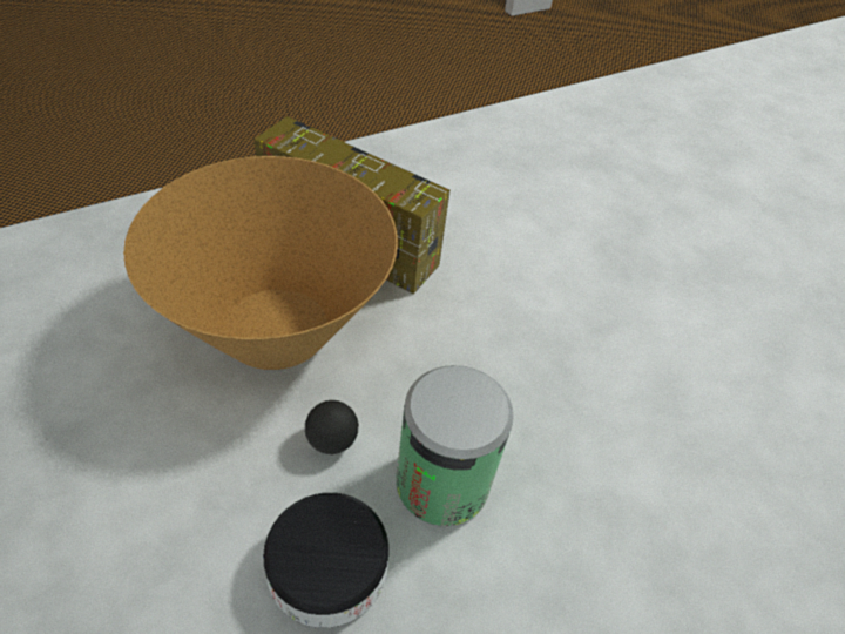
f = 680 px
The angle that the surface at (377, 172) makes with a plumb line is 90 degrees.
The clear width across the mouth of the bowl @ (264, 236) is 21 cm.
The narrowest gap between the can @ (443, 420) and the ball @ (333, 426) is 4 cm.
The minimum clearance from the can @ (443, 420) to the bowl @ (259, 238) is 7 cm.
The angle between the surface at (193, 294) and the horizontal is 63 degrees.
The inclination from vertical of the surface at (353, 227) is 27 degrees.
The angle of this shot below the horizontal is 49 degrees.
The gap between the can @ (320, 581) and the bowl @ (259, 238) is 11 cm.
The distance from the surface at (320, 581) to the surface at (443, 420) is 13 cm.
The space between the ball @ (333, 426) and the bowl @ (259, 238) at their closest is 4 cm.
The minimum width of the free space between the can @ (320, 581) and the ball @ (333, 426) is 4 cm.
